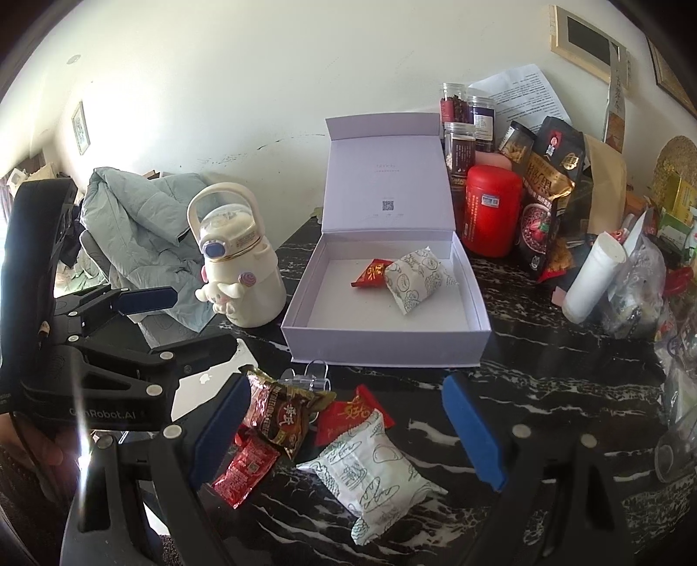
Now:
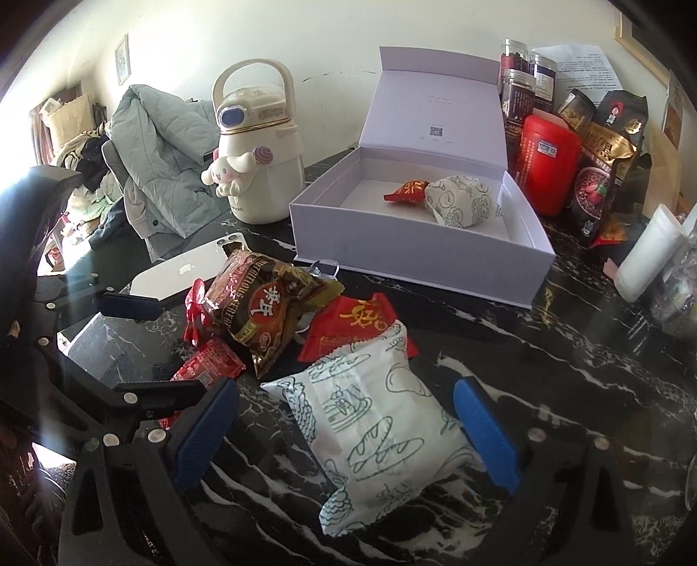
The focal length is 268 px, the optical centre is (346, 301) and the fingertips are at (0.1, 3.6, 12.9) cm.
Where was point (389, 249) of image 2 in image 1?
[362, 349]
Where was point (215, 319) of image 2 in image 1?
[253, 429]
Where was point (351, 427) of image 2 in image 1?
[358, 486]
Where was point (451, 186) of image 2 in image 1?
[405, 268]
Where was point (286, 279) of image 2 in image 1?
[297, 397]
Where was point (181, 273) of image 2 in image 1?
[203, 383]
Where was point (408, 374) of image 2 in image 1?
[385, 449]
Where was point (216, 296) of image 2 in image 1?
[251, 416]
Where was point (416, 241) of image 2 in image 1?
[382, 343]
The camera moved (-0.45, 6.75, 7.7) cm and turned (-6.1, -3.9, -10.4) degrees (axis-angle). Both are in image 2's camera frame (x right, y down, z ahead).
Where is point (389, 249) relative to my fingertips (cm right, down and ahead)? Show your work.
In image 1: (362, 349)
Lens distortion: small
Corrected for the turn = (362, 349) rotated by (6.1, 3.9, 10.4) degrees = (374, 324)
Parallax in y = 324 - 249 = 75 px
Pixels from centre = 324 - 301 = 23 px
Depth = (focal length * move down - pixels from centre * move ahead) / parallax = (268 * 6.75 - 23 * 7.7) / 75 = (1809 - 177.1) / 75 = 1631.9 / 75 = 21.8 cm
Right of the camera = (x - centre x) * depth / focal length = (389 - 346) * 21.8 / 268 = 3.5 cm
Down from the camera = (y - centre y) * depth / focal length = (249 - 301) * 21.8 / 268 = -4.2 cm
Offset = (right, down, depth) - fingertips = (3.5, -4.2, 21.8) - (0.1, 3.6, 12.9) = (3.4, -7.8, 8.9) cm
Between the fingers? no
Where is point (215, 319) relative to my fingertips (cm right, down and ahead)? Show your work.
In image 1: (253, 429)
Lens distortion: too large to triangulate
Estimated depth ~ 16.0 cm
Right of the camera ~ -8.5 cm
Down from the camera ~ 1.2 cm
Offset = (right, down, depth) - fingertips = (-8.5, 1.2, 16.0) - (0.1, 3.6, 12.9) = (-8.6, -2.4, 3.1) cm
Between the fingers? no
